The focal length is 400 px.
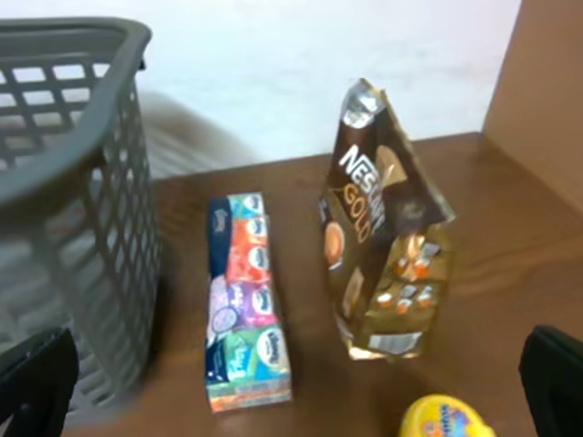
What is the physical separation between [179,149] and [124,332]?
0.399 m

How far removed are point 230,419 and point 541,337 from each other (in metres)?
0.338

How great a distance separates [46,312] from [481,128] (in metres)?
0.766

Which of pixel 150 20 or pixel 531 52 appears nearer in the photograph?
pixel 150 20

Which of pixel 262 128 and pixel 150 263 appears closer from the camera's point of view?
pixel 150 263

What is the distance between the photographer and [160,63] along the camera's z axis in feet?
1.848

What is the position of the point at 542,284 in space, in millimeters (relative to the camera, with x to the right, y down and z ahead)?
(307, 80, 468)

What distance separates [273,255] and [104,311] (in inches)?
10.61

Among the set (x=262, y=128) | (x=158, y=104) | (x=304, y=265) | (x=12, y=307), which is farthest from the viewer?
(x=262, y=128)

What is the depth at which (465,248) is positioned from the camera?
1.700 feet

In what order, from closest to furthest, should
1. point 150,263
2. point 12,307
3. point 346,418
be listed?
point 12,307, point 346,418, point 150,263

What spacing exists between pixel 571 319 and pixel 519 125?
364 millimetres

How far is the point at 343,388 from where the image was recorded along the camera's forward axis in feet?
1.247

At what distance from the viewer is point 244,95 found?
2.026 ft

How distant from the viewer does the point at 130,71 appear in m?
0.263

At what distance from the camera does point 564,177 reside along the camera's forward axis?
58.7 centimetres

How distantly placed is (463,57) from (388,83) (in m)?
0.136

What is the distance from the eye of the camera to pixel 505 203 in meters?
0.588

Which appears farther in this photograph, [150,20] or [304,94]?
[304,94]

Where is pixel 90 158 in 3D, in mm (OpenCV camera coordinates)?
(-95, -28, 189)

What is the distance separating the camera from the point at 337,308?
1.325 feet

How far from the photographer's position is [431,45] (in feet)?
2.066

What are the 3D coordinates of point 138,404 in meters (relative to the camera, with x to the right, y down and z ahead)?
(-0.144, 0.176, 0.376)
